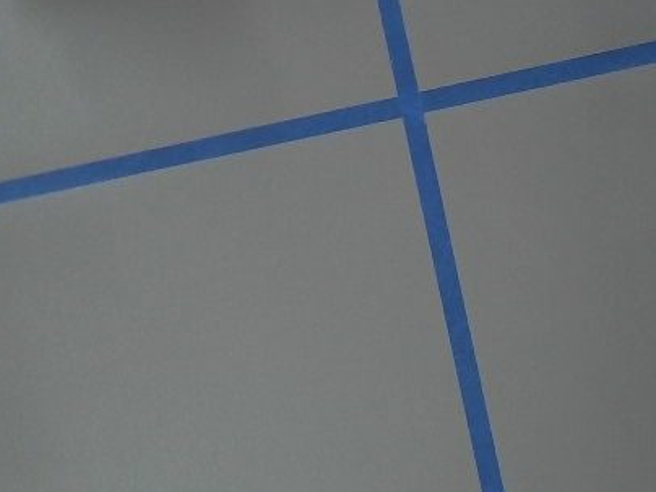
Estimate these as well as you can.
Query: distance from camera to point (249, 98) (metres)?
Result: The depth is 0.348 m.
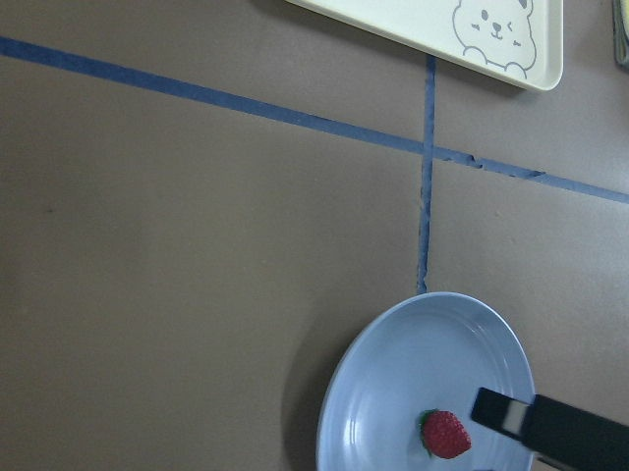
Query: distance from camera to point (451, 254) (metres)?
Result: The depth is 0.371 m.
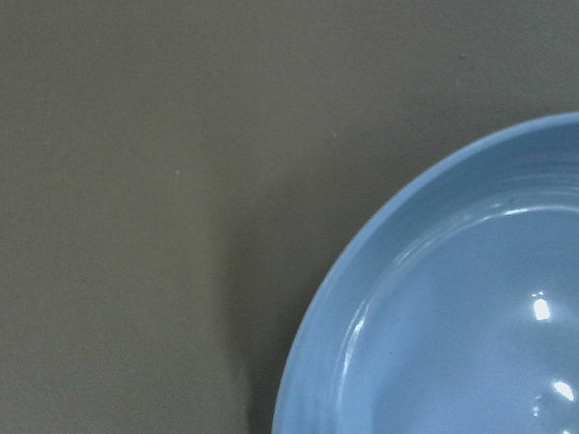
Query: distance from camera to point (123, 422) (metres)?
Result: The depth is 0.150 m.
